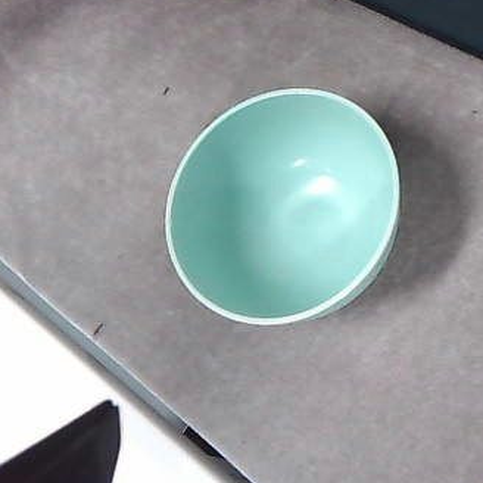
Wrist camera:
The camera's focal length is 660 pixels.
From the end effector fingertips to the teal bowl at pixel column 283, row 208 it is 25cm.
